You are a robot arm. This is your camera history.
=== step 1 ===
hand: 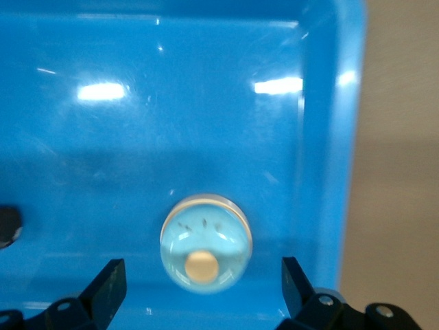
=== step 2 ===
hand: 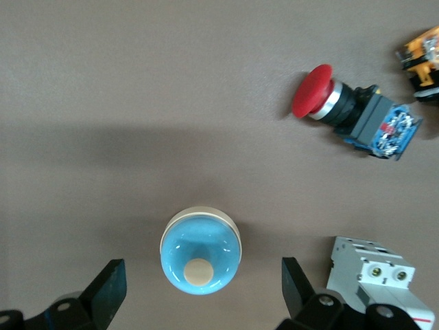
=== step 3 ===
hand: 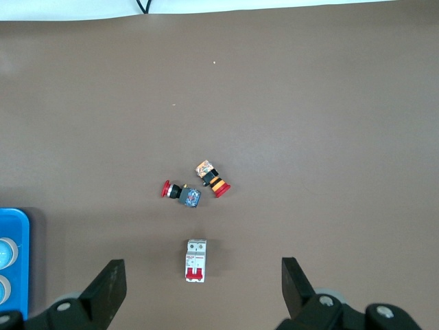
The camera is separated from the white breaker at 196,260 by 50.2 cm.
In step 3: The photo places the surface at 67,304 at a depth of 10.4 cm.
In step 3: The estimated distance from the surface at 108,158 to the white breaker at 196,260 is 28.5 cm.
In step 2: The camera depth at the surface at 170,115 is 19.9 cm.
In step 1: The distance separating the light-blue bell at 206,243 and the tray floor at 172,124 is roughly 8.5 cm.
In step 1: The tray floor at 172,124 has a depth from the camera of 18.7 cm.
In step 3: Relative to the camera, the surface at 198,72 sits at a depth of 57.9 cm.
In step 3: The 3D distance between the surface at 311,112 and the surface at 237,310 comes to 45.2 cm.
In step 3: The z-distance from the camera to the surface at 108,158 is 57.2 cm.
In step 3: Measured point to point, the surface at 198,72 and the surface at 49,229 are 46.6 cm apart.
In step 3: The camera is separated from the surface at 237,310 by 56.1 cm.
